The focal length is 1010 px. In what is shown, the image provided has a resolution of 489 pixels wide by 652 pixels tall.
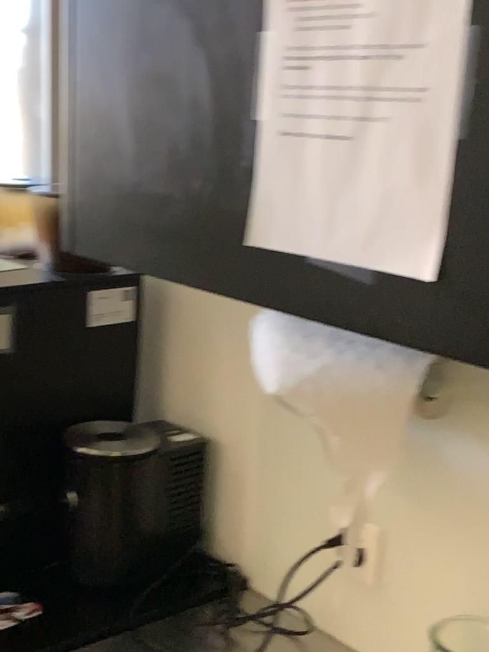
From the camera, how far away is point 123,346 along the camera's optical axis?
155 centimetres

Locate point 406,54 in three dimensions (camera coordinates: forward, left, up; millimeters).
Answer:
(780, -123, 207)

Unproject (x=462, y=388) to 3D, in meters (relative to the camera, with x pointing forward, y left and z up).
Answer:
(1.15, -0.25, -0.07)

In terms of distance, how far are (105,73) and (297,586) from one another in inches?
31.6

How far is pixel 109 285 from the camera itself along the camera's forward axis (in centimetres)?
151

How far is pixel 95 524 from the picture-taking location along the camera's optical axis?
145 cm

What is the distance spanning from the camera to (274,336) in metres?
1.22

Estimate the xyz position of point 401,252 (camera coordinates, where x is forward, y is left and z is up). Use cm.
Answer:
(78, -12, 6)

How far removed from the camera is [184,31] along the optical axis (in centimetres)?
97

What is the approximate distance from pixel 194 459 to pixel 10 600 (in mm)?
332

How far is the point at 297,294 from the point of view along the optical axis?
2.87 ft

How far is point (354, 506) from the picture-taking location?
4.48 feet

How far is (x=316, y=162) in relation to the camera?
858 mm

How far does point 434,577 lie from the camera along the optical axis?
1.27 m
